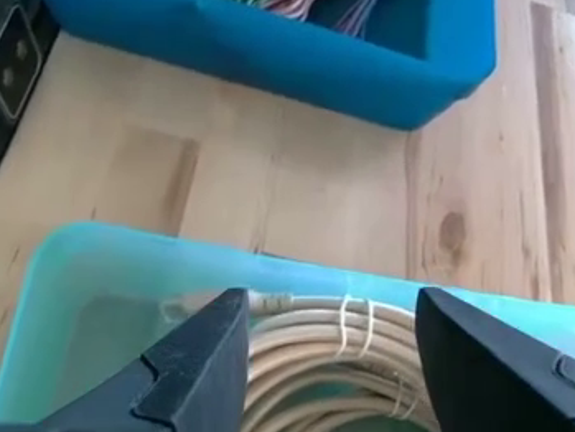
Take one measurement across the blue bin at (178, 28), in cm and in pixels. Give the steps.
Physical span ~ 24.8 cm
Edge pixels: (61, 24), (493, 24)
Span in the image = 493 - 61 = 432 px
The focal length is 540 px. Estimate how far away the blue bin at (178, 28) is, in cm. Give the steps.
Distance from the camera = focal length * physical span / span in the image = 540 * 24.8 / 432 = 31.0 cm
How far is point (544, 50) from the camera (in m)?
0.41
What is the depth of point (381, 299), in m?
0.24
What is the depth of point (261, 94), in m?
0.33
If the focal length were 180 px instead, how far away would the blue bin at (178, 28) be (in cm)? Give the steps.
Distance from the camera = focal length * physical span / span in the image = 180 * 24.8 / 432 = 10.3 cm
